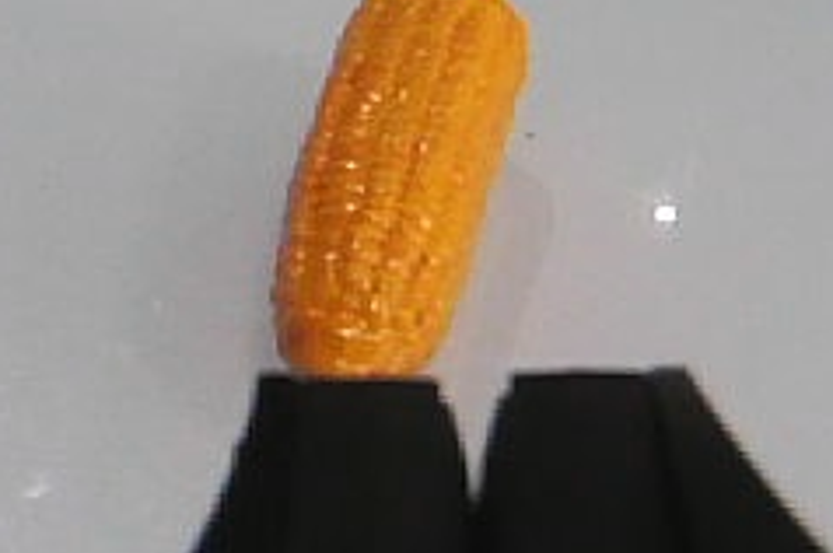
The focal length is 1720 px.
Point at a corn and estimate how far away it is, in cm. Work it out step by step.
Pixel: (432, 61)
Edges: (304, 150), (486, 204)
Apparent size = √((486 - 304)² + (204 - 150)²) = 190 px
Real size ≈ 4.1 cm
Distance = focal length × real size / apparent size = 1720 × 4.1 / 190 = 37.1 cm
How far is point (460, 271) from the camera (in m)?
0.364
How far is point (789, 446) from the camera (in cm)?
35.6
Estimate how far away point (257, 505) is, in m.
0.096
